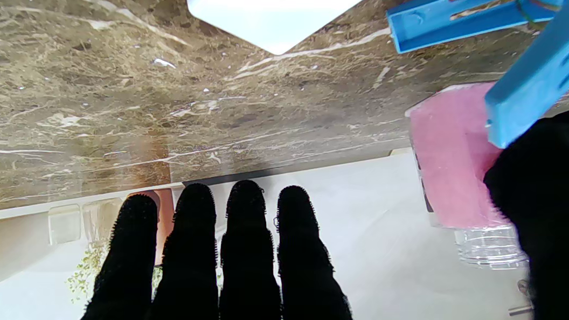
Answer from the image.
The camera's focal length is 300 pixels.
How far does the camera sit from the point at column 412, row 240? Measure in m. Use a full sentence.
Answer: The point at column 412, row 240 has a depth from the camera of 0.697 meters.
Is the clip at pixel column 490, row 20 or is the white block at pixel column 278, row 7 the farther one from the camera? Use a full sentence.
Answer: In this photo, of the clip at pixel column 490, row 20 and the white block at pixel column 278, row 7, the more distant one is the clip.
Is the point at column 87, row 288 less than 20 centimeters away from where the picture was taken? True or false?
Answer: false
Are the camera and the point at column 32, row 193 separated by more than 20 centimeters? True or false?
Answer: true
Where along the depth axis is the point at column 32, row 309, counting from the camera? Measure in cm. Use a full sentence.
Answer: The distance between the lens and the point at column 32, row 309 is 52.7 centimeters.
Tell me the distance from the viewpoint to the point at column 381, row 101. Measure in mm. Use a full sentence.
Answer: The point at column 381, row 101 sits 337 millimeters from the camera.
